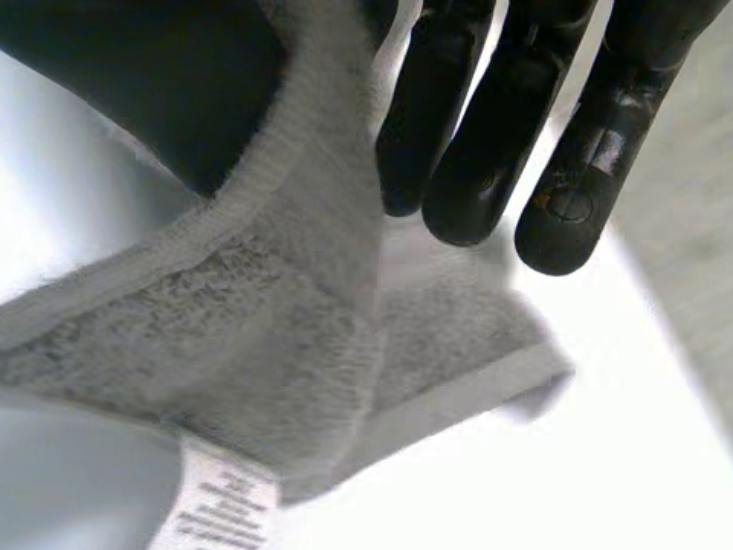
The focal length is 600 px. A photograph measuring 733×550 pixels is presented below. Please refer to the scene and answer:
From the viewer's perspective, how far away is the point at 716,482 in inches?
21.33

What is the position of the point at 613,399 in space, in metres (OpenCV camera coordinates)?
(0.192, 0.097, 0.467)

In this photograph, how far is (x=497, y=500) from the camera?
31.7cm

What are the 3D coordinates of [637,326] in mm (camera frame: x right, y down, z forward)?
(265, 50, 584)

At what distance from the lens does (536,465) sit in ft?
1.17

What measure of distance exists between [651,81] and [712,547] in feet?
1.62

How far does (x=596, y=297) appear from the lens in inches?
21.32

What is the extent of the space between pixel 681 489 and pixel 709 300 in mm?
219

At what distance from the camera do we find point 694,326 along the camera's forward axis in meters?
0.62

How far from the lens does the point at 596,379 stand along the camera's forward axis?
46.4 cm

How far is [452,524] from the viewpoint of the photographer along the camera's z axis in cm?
28.9

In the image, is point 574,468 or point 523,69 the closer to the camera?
point 523,69

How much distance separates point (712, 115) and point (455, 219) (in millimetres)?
587

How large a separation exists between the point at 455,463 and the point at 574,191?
0.758 ft

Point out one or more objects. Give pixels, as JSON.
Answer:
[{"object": "sewn label", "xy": [205, 541]}]

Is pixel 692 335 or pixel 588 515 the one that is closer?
pixel 588 515

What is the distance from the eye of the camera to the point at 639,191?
25.30 inches

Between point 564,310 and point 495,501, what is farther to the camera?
point 564,310
